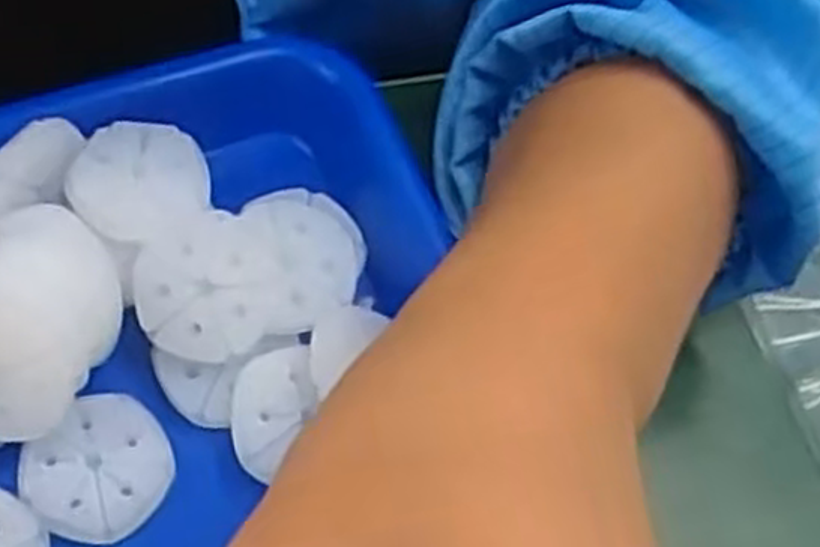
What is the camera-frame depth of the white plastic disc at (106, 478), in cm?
28.6
